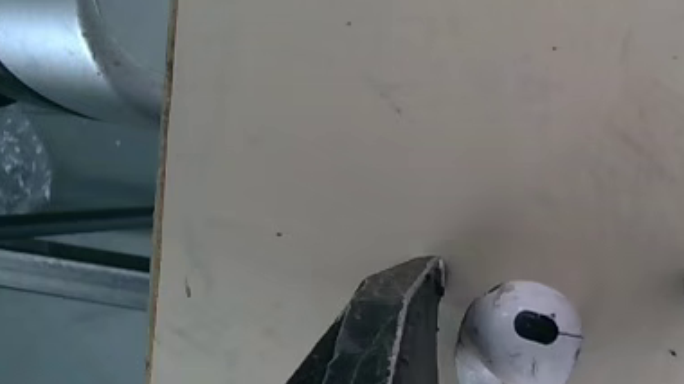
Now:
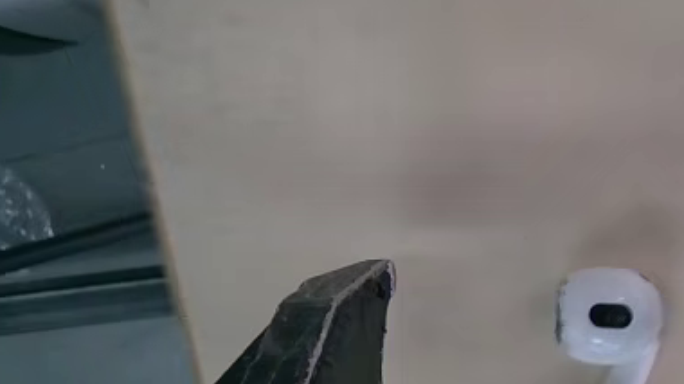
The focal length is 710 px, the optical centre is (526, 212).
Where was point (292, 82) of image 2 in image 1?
out of view
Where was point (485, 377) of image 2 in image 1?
out of view
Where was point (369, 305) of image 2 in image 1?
on the gripper
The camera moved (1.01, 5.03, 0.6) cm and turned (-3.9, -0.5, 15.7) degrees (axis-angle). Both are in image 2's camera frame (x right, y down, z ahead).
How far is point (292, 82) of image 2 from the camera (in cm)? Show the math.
Match in image 1: out of view, so can't triangulate
Depth by eye ≈ 10.2 cm
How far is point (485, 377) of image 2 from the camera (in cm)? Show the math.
Match in image 1: out of view, so can't triangulate
Depth by eye ≈ 11.0 cm
